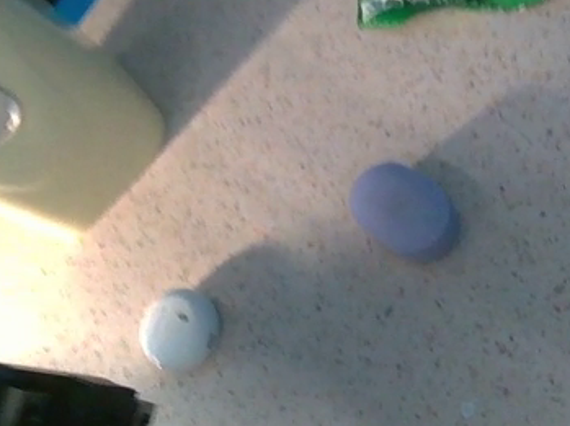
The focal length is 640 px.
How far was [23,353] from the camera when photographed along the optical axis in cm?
45.3

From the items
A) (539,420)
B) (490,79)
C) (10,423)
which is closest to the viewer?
(10,423)

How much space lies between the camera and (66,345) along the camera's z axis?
43.6 cm

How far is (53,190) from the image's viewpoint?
16.79 inches

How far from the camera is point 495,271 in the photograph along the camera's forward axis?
1.024 feet

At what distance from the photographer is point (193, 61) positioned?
47.8 cm

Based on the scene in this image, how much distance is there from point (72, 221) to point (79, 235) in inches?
0.68

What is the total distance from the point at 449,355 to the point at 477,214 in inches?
2.92

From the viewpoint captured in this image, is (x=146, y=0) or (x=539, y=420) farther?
(x=146, y=0)

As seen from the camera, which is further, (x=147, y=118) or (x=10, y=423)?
(x=147, y=118)

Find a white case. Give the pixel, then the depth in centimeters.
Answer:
(180, 328), 36.7 centimeters

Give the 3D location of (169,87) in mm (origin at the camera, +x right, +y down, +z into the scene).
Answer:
(-85, -93, 480)

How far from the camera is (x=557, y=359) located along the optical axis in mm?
283

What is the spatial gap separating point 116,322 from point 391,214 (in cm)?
20.3

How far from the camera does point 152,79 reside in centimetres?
49.2

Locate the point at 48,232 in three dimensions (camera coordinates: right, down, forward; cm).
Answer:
(-17.0, 1.4, 46.9)

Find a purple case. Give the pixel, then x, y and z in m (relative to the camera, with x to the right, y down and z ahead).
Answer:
[404,211], at (0.060, -0.001, 0.319)

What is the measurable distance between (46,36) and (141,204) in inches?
4.97

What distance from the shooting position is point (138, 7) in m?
0.534
